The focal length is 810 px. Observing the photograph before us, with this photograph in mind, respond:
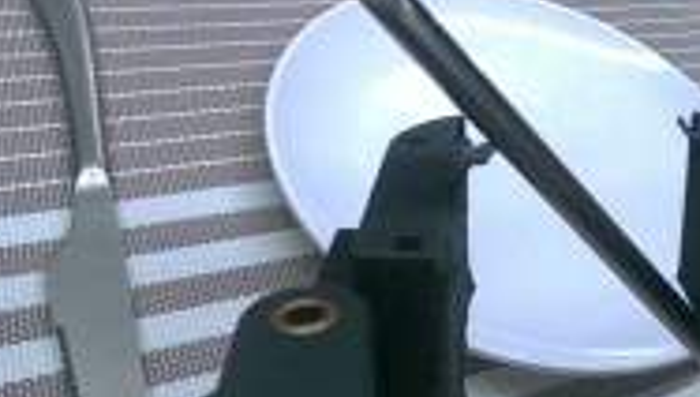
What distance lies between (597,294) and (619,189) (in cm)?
5.7

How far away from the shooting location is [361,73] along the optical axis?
0.33m

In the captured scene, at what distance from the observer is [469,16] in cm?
35.9

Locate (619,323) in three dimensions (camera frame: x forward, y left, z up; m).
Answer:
(0.266, -0.091, -0.043)

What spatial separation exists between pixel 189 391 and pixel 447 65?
18.2cm

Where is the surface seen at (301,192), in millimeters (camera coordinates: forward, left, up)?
(270, 14, 2)

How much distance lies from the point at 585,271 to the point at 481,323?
5.6 centimetres

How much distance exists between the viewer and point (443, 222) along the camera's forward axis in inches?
3.06

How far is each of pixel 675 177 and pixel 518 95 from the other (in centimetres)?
7.6

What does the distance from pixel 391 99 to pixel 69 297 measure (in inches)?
5.52

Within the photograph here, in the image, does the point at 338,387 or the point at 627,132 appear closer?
the point at 338,387

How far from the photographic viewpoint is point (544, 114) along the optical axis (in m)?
0.34

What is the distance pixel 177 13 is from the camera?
1.136 feet

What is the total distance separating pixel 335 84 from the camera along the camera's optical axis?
31.9cm

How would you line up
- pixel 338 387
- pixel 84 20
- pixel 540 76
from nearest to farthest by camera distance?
1. pixel 338 387
2. pixel 84 20
3. pixel 540 76

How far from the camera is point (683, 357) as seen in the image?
247mm

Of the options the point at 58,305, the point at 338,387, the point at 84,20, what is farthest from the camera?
the point at 84,20

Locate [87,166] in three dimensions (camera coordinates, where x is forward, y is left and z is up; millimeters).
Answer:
(277, 82, 11)

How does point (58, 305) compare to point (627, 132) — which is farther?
point (627, 132)

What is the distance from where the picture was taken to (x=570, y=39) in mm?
364

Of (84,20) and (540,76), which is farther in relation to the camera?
(540,76)

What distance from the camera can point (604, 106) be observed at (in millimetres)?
347

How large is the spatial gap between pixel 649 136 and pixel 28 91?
24.3 cm
